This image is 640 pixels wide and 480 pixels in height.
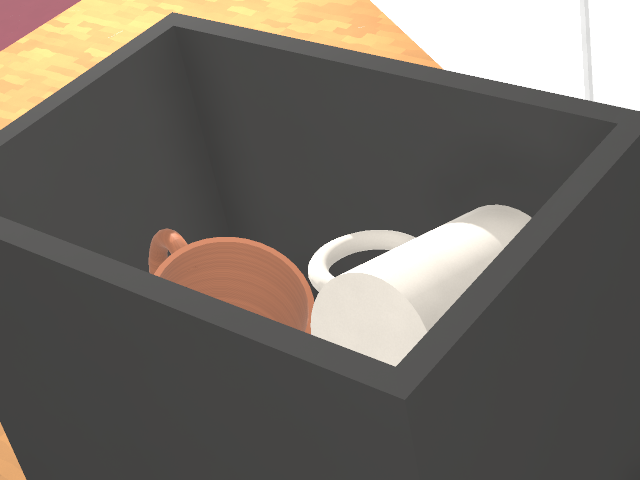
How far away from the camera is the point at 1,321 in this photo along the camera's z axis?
0.628m

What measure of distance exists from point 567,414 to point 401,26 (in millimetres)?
625

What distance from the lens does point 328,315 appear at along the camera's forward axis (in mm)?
561

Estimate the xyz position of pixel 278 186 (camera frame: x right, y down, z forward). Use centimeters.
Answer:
(-2.4, -3.1, 74.6)

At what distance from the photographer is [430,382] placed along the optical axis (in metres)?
0.460

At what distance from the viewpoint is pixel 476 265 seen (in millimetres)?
565

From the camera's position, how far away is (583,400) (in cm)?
58.1

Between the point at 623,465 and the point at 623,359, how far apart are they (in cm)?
7.0

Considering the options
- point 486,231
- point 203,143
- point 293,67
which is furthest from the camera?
point 203,143

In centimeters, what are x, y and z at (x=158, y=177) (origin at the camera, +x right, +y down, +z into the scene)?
(-9.4, -3.6, 74.2)

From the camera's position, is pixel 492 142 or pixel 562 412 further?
pixel 492 142

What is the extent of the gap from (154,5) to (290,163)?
592 mm

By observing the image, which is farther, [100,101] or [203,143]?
[203,143]

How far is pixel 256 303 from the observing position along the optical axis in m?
0.672

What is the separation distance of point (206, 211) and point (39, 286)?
0.217 m

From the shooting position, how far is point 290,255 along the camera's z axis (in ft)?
2.556

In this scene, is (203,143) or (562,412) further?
(203,143)

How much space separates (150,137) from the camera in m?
0.728

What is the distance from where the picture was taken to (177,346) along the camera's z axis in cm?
53.0

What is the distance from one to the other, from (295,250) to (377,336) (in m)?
0.233

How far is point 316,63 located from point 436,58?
0.428 meters

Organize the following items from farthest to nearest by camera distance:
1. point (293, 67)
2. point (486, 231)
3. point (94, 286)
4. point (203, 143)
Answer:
point (203, 143) → point (293, 67) → point (486, 231) → point (94, 286)

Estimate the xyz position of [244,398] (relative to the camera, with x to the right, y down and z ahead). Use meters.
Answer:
(-0.031, 0.065, 0.520)
